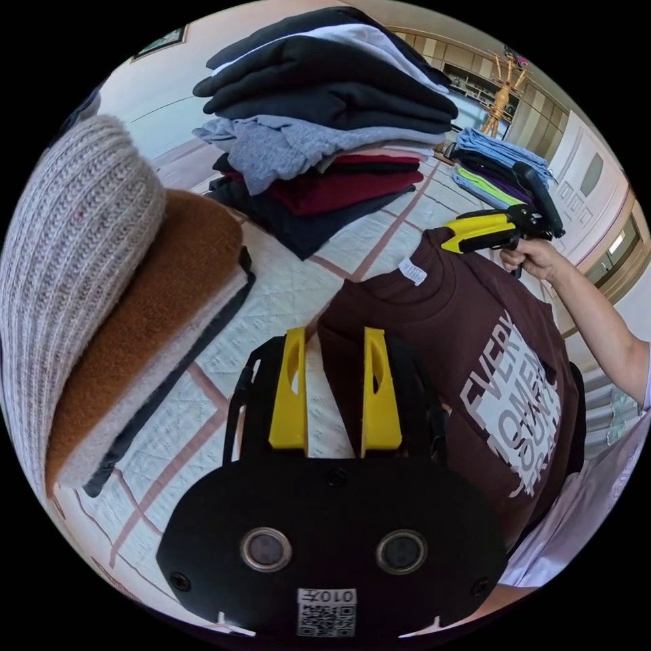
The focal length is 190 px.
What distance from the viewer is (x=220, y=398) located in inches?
6.51

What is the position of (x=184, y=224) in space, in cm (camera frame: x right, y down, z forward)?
(-11.0, -8.4, 10.7)

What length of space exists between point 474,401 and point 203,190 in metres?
0.665

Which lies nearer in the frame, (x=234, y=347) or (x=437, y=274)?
(x=234, y=347)

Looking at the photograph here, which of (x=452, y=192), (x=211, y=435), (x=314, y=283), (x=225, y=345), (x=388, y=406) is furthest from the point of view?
(x=452, y=192)

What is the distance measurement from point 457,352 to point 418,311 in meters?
0.073

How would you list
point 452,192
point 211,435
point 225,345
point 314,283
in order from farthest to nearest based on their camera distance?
1. point 452,192
2. point 314,283
3. point 225,345
4. point 211,435

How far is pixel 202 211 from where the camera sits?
0.115 meters

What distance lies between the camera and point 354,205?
0.258 m

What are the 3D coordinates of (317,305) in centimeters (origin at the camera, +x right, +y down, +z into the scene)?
(-1.1, -3.2, 21.8)

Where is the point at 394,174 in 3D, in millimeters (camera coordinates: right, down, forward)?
(124, -289, 263)

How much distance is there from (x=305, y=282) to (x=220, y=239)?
0.119 meters

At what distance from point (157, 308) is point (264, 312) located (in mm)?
117

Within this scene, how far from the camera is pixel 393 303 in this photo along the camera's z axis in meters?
0.232

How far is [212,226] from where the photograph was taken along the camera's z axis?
0.396 feet

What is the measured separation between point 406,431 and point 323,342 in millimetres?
146

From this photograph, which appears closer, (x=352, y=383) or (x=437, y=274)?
(x=352, y=383)

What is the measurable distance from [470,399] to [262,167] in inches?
12.92

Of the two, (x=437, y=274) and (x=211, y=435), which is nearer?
(x=211, y=435)

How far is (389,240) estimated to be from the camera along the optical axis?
28.1cm

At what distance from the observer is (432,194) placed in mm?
399

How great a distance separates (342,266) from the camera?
24.7 cm

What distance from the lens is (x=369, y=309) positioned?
0.224 m
